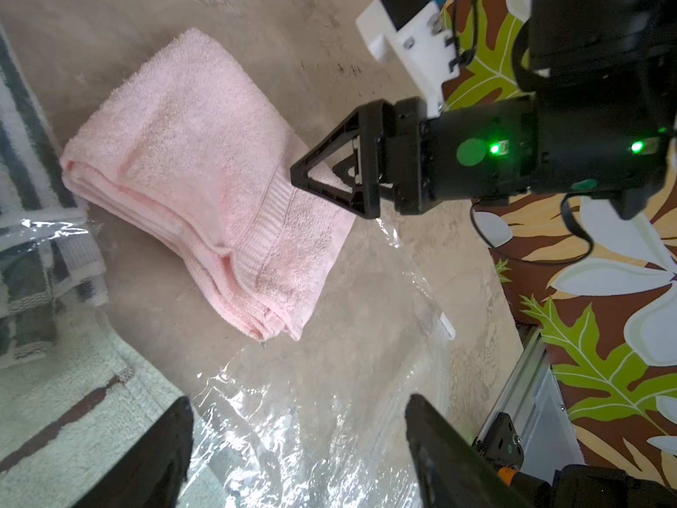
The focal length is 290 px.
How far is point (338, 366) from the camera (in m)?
0.283
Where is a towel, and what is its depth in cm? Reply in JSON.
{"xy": [205, 184], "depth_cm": 20.1}
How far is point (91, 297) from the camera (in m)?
0.172
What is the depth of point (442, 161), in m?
0.183
